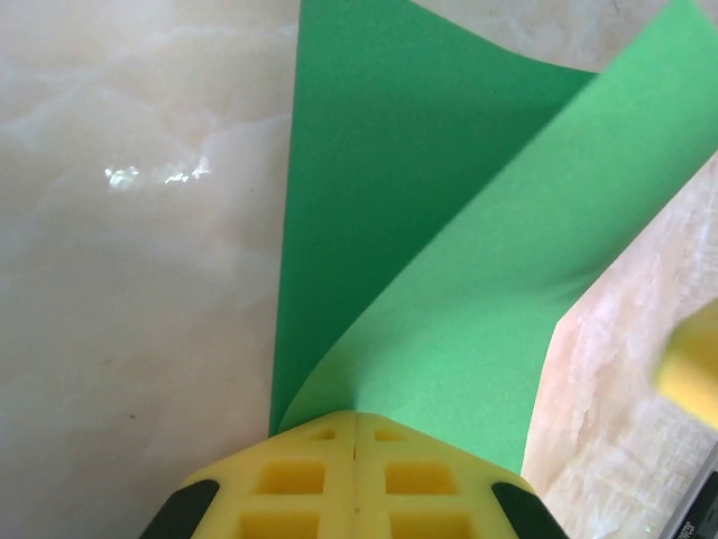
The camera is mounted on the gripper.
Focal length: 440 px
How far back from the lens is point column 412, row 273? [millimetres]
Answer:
96
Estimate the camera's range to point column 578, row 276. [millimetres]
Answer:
148
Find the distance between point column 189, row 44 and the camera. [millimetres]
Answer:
61
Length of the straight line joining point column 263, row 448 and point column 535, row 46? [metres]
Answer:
0.112
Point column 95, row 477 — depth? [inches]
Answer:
2.6
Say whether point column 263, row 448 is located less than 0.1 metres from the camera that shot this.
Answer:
yes
